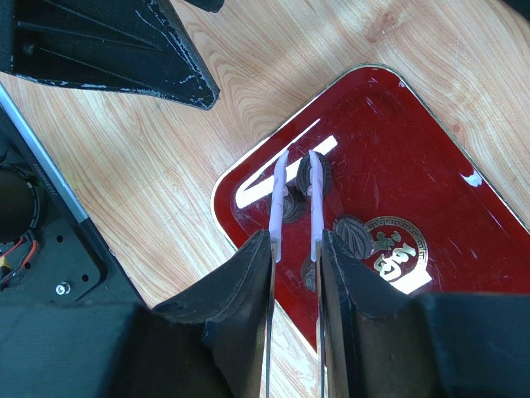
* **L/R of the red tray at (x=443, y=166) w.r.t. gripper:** Right.
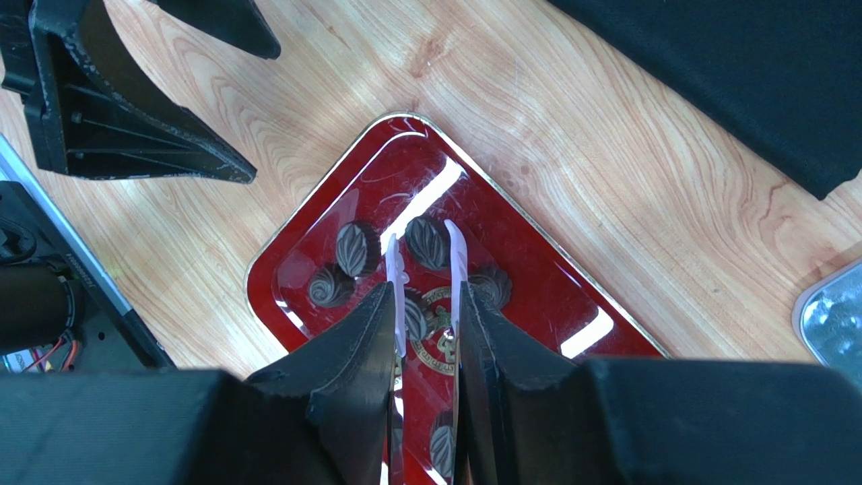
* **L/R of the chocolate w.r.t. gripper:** Left.
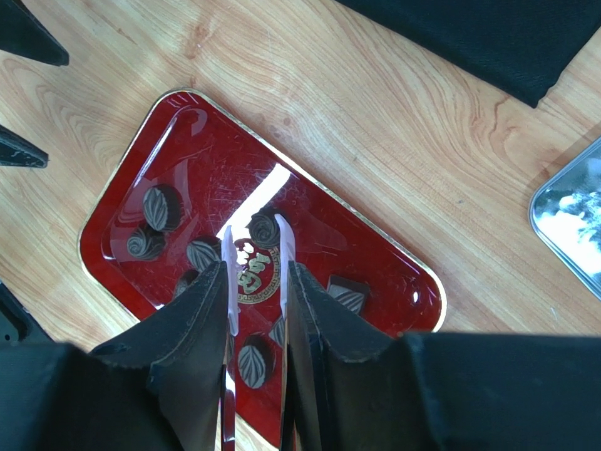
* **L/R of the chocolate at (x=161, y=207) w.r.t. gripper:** Left.
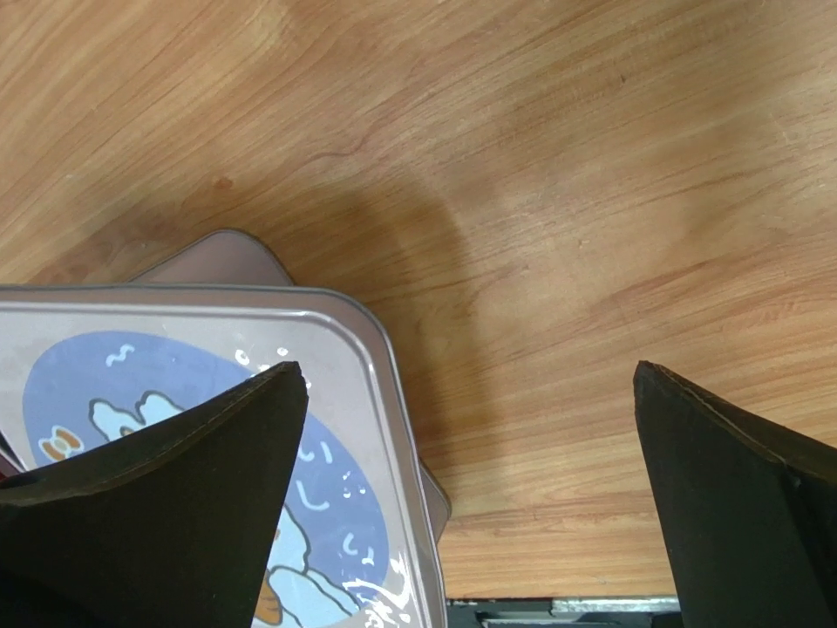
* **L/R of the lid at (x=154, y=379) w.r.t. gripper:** Left.
